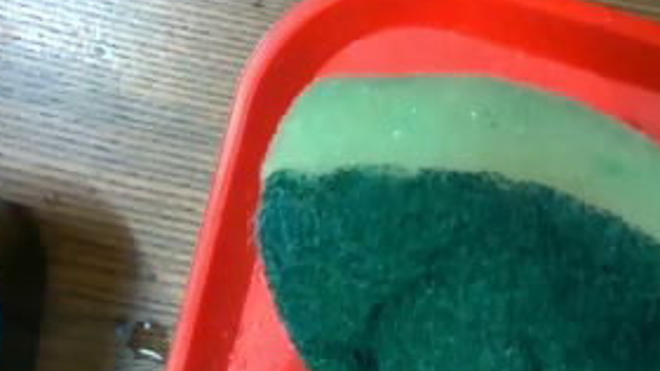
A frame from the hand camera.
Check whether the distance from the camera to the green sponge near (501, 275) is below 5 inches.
yes
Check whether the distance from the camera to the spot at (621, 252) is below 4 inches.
yes
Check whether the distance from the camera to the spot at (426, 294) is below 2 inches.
no
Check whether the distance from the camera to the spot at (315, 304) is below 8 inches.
yes
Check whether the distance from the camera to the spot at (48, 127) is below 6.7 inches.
no
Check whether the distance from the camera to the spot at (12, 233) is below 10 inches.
yes
